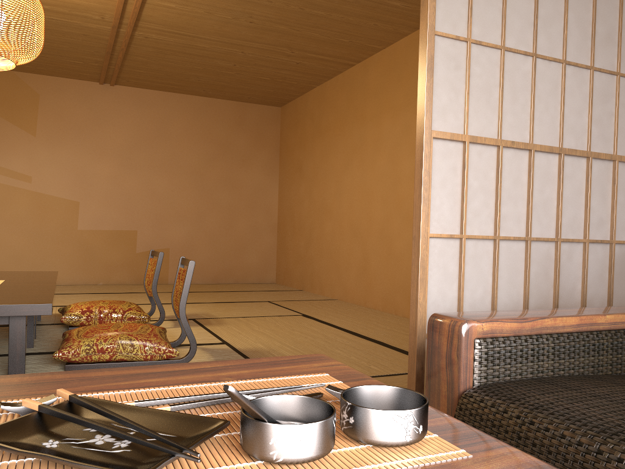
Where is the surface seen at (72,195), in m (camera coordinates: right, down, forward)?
(-2.93, -0.61, 6.59)

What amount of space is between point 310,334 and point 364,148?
7.82 ft

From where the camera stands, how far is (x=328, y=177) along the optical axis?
6.22 m

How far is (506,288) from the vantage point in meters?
3.14

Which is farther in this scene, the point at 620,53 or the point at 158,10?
the point at 158,10

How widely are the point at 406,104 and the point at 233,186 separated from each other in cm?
326

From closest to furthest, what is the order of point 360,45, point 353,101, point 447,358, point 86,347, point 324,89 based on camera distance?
1. point 447,358
2. point 86,347
3. point 360,45
4. point 353,101
5. point 324,89

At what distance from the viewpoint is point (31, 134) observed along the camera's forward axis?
6.39 meters

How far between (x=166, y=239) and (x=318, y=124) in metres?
2.48

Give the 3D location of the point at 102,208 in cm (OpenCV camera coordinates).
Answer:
(-261, -46, 674)

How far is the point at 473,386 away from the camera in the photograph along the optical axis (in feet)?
3.70

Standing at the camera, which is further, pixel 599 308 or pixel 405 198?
pixel 405 198

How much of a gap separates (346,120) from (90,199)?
10.9 ft

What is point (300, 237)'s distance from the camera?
6.93 meters

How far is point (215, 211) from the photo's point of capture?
24.1ft

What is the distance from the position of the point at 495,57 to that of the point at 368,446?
128 inches

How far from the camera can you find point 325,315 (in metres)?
4.74

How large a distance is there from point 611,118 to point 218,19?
3138 millimetres

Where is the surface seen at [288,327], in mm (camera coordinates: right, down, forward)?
(-181, 616, 4054)

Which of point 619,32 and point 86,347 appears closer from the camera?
point 619,32

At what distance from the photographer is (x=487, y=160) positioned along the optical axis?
10.3 feet

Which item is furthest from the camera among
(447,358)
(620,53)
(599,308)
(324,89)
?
(324,89)

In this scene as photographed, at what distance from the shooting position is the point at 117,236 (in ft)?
22.4
